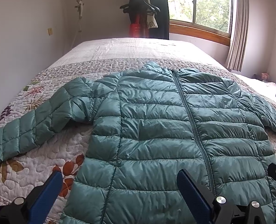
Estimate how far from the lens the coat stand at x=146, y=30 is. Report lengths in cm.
158.3
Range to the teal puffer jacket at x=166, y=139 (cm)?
23.7
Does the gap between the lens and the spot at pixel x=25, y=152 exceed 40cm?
No
